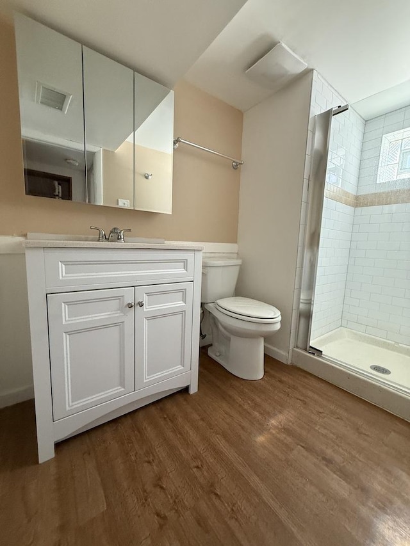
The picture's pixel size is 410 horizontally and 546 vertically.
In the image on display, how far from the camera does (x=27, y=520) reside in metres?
0.70

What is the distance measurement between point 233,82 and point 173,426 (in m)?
2.25

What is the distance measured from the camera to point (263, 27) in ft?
3.93

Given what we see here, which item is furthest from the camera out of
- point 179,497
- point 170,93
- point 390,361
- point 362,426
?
point 390,361

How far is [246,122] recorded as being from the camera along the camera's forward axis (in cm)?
197

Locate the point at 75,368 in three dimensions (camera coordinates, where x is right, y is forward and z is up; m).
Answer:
(-0.53, 0.91, -0.39)

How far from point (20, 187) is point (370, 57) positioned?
2.16 meters

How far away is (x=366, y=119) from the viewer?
206cm

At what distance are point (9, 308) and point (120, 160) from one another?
40.0 inches

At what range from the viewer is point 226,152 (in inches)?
75.5

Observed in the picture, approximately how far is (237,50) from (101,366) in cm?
193

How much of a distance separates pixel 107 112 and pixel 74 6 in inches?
15.3

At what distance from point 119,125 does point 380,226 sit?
229cm

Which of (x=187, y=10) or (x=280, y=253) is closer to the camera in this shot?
(x=187, y=10)

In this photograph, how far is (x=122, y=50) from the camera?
114 centimetres

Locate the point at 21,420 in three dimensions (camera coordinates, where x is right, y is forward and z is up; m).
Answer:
(-0.90, 1.09, -0.73)

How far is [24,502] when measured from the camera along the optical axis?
29.3 inches

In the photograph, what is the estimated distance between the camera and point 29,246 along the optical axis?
76 centimetres

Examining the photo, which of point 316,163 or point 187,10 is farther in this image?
point 316,163

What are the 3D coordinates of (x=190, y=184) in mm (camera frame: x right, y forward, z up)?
(-114, 1749, 705)

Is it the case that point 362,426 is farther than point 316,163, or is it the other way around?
point 316,163

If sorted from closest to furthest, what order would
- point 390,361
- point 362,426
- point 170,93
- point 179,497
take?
point 179,497 < point 362,426 < point 170,93 < point 390,361

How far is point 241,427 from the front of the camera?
1101 millimetres
